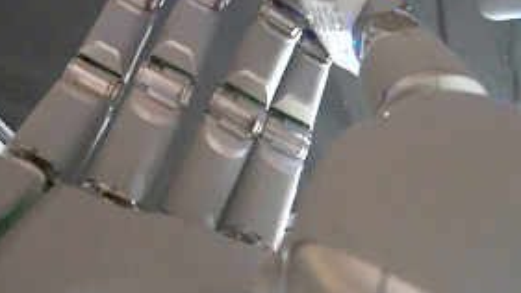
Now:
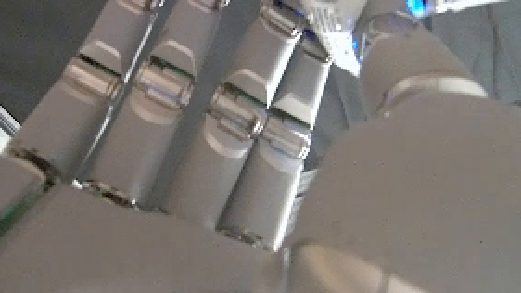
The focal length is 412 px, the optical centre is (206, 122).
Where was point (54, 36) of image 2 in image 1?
[64, 56]
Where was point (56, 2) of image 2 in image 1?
[71, 31]
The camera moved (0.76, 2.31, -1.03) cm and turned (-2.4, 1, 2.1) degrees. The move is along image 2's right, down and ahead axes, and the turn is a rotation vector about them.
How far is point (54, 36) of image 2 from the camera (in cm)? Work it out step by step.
Match in image 1: (64, 56)
Lens distortion: small, but non-square pixels can throw off triangulation
Depth by eye ≈ 68.8 cm
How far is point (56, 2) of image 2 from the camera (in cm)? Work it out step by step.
Match in image 1: (71, 31)
Lens distortion: small, but non-square pixels can throw off triangulation
Depth by eye ≈ 65.1 cm
